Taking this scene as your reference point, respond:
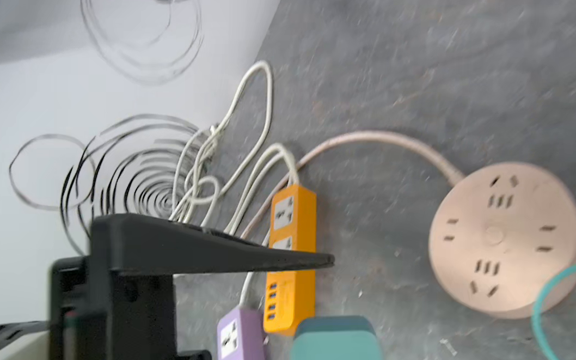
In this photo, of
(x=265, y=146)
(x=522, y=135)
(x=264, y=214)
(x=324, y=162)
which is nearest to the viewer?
(x=522, y=135)

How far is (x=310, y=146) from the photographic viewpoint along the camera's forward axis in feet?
1.640

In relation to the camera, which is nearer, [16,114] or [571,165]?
[571,165]

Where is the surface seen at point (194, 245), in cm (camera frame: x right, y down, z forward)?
(-3.3, 2.3, 13.6)

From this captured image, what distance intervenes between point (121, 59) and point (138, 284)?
0.649 meters

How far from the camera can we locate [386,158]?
1.253 feet

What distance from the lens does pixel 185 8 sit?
74.3cm

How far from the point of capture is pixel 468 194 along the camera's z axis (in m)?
0.261

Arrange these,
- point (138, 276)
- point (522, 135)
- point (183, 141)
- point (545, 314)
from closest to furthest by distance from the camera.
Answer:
point (138, 276), point (545, 314), point (522, 135), point (183, 141)

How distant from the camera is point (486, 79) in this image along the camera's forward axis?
0.321 m

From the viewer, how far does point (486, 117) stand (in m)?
0.306

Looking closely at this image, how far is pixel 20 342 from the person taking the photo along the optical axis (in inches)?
5.25

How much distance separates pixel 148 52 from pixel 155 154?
0.171 metres

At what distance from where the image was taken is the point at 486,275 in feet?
0.744

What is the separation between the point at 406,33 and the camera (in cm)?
43.1

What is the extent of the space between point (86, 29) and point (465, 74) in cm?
61.2

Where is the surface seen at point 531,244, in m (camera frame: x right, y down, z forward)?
(0.156, 0.038, 0.213)

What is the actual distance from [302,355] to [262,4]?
0.805 meters

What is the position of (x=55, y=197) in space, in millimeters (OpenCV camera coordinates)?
(-396, 35, 697)

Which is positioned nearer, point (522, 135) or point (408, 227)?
point (522, 135)

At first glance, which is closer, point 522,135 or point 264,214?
point 522,135

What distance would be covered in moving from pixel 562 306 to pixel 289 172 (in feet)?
1.150

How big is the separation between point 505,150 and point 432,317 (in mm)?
141
